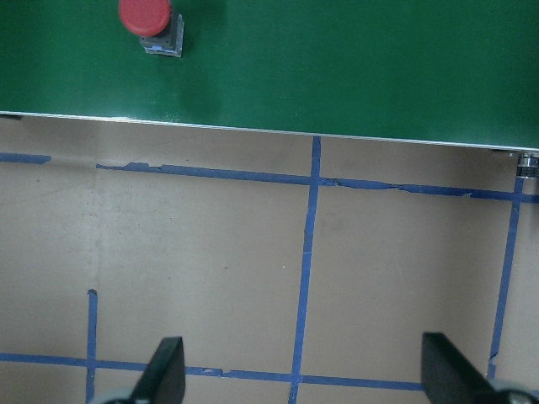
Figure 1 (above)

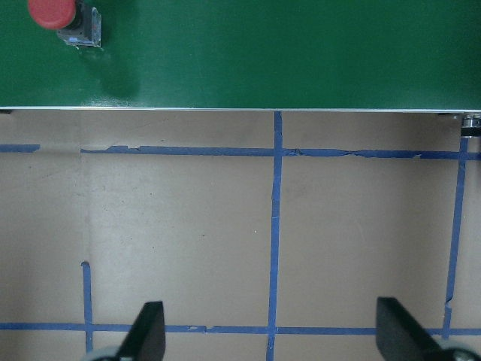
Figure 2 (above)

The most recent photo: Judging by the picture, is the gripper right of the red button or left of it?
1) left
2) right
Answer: 2
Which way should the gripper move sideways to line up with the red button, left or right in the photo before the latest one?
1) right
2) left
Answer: 2
